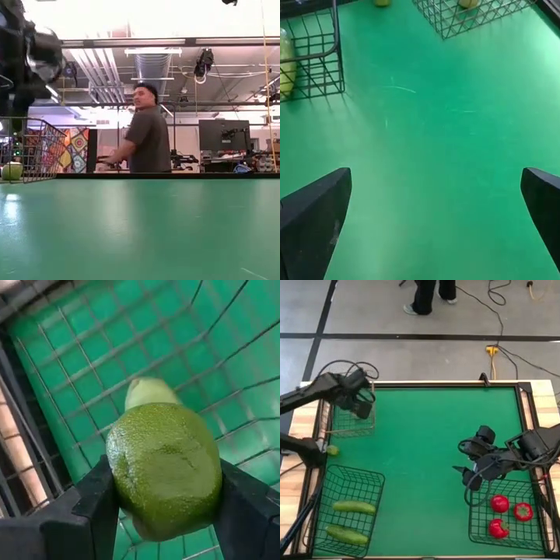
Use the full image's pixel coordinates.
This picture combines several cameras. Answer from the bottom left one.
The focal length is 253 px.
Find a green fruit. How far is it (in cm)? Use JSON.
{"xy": [163, 470], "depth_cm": 8.0}
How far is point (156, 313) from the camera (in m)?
0.23
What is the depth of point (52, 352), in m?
0.25
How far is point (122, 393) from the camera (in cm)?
24.2
